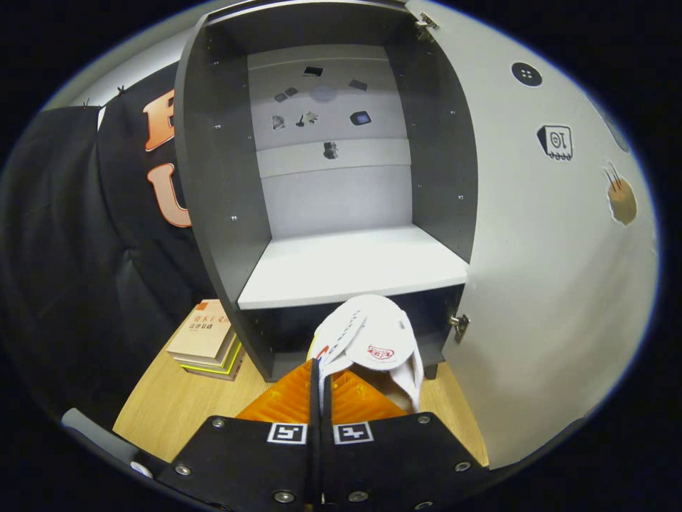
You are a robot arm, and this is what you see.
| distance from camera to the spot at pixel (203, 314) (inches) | 21 |
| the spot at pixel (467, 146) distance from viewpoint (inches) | 10 |
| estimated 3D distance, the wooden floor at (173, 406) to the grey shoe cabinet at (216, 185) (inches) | 23 |
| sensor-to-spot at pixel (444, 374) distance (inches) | 17 |
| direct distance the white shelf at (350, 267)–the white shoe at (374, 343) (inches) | 8 |
